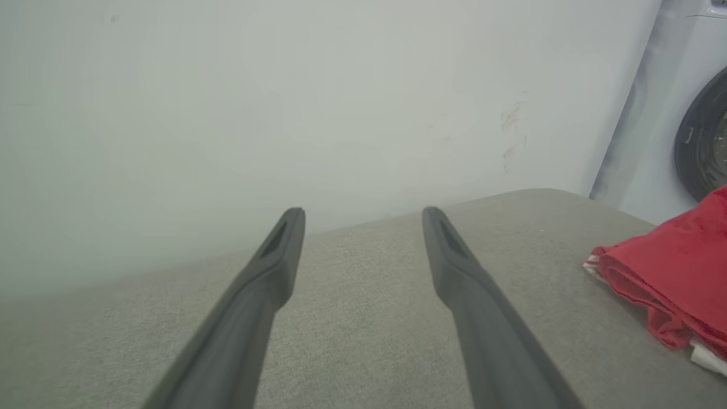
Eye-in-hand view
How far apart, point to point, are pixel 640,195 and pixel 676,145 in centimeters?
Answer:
Approximately 18.1 centimeters.
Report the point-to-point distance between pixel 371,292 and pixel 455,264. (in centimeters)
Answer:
Approximately 22.2 centimeters.
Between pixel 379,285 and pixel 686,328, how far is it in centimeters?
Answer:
Approximately 26.3 centimeters.
